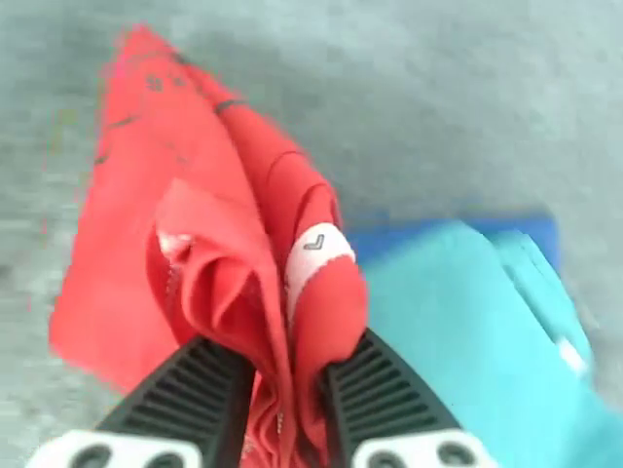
1. Report the depth value at the red shirt near column 244, row 262.
10 cm
2. What depth does the camera see the teal shirt near column 468, row 340 at?
21 cm
3. Is it the spot at pixel column 525, row 336 or the spot at pixel column 371, row 176 that's farther from the camera?
the spot at pixel column 371, row 176
4. Quick one: the spot at pixel column 340, row 385 or the spot at pixel column 574, row 264, which is farther out from the camera?
the spot at pixel column 574, row 264
5. Need depth of the spot at pixel column 20, row 30 from the camera.
23 cm
6. How far from the teal shirt near column 468, row 340 is the red shirt near column 244, row 262?
15 cm
